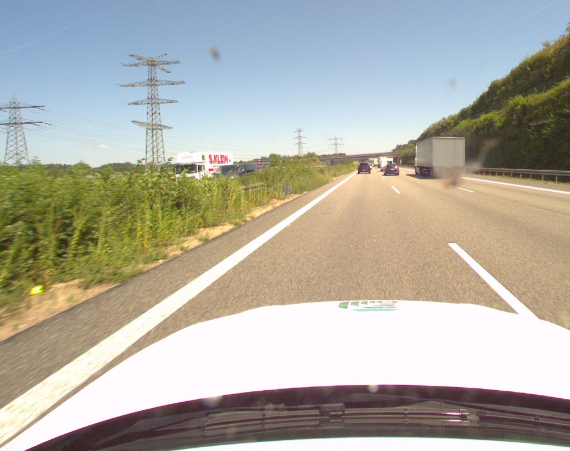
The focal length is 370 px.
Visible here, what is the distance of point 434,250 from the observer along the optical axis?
6.21 m

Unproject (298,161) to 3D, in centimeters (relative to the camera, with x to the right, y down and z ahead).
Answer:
(89, -384, 2251)

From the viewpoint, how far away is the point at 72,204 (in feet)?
20.6

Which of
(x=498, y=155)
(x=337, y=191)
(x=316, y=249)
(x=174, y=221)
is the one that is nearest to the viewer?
(x=316, y=249)

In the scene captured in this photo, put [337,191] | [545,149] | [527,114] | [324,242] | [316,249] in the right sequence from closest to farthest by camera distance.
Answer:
[316,249] → [324,242] → [337,191] → [545,149] → [527,114]

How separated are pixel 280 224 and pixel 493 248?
5389 mm

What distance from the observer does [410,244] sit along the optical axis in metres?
6.71

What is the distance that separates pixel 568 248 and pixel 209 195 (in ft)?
28.1

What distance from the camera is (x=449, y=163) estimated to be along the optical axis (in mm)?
29542

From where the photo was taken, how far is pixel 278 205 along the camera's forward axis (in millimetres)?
14619

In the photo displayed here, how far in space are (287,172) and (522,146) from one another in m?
26.4

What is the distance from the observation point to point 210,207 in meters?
10.8

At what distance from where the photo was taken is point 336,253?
21.3 ft

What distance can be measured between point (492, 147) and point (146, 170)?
44.3m

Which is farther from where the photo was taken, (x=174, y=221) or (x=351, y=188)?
(x=351, y=188)

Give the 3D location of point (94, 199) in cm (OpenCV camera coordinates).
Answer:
(-270, -44, 614)

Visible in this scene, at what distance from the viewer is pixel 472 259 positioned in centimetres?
541

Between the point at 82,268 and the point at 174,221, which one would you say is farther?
the point at 174,221

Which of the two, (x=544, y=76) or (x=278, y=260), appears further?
(x=544, y=76)

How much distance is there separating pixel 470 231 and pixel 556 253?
90.2 inches

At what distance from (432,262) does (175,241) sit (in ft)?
16.6

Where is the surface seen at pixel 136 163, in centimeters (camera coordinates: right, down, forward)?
(-300, -134, 843)

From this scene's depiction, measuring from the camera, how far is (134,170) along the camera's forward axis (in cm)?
962
